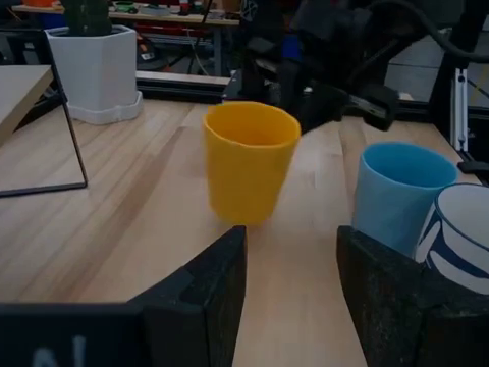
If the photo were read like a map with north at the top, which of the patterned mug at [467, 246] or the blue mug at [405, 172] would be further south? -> the patterned mug
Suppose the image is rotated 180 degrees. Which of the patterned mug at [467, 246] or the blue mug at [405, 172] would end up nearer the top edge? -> the patterned mug
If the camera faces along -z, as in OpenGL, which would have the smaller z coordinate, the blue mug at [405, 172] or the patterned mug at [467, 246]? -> the blue mug
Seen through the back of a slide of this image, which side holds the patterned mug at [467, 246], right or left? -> left
